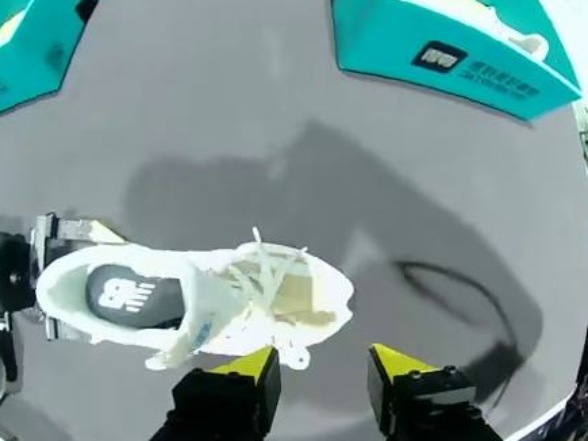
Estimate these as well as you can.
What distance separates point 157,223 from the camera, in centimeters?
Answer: 28.7
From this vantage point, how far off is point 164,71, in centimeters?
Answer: 30.0
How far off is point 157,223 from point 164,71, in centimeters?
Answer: 19.2
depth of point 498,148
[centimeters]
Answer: 35.2
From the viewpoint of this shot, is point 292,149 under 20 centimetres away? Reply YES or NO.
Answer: NO
